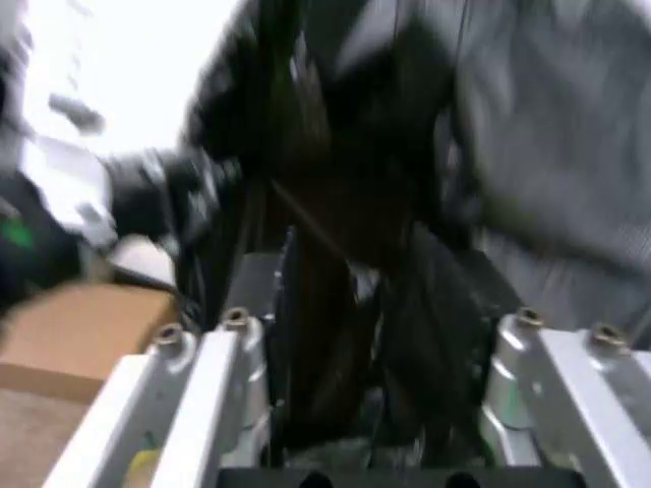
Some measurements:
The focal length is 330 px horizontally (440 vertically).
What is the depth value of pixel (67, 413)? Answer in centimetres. 60.2
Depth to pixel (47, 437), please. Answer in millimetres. 571
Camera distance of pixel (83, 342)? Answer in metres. 0.646
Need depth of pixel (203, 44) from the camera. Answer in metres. 0.536
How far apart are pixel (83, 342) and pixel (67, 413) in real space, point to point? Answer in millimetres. 99
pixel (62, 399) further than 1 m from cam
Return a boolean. false
